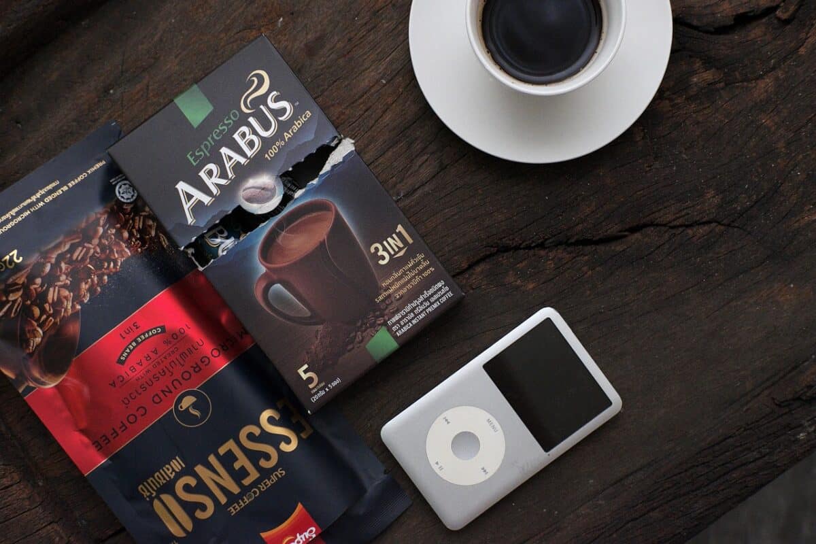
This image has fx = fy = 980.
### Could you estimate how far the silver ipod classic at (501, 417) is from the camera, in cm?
About 47.1 centimetres from the camera.

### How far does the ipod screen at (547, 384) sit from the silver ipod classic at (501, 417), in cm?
Best guess: 2.8 centimetres.

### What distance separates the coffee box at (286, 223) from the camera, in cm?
Roughly 45.2 centimetres.

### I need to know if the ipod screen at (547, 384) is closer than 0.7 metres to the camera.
Yes.

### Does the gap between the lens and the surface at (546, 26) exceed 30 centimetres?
Yes.

